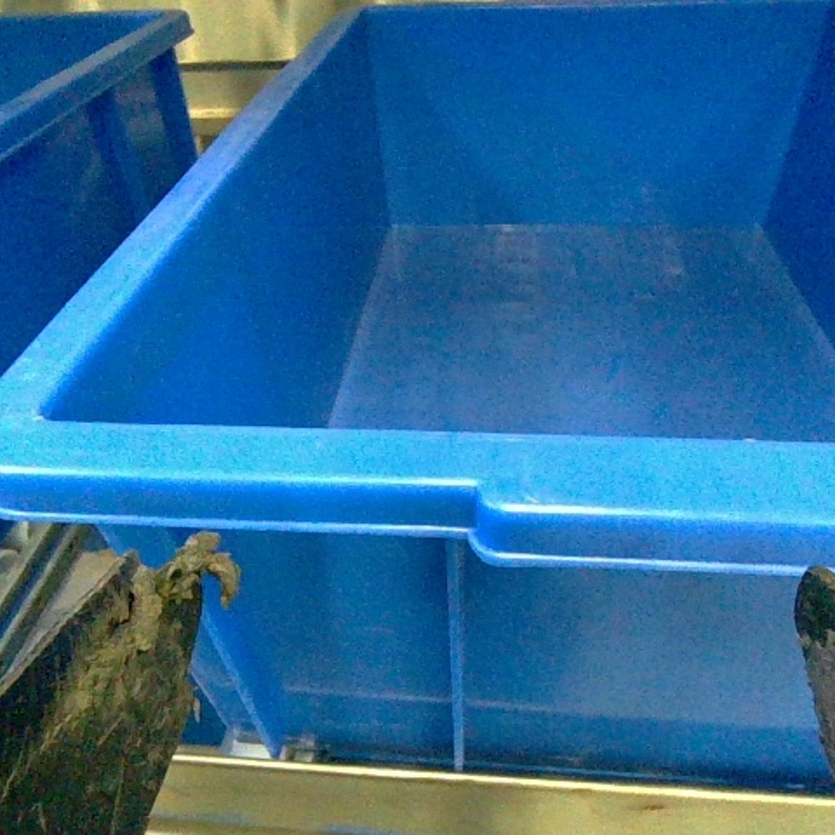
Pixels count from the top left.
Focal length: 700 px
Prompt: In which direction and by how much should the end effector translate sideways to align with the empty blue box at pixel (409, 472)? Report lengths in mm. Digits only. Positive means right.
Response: -14

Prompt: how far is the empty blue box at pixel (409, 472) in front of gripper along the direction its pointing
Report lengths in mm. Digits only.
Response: 34

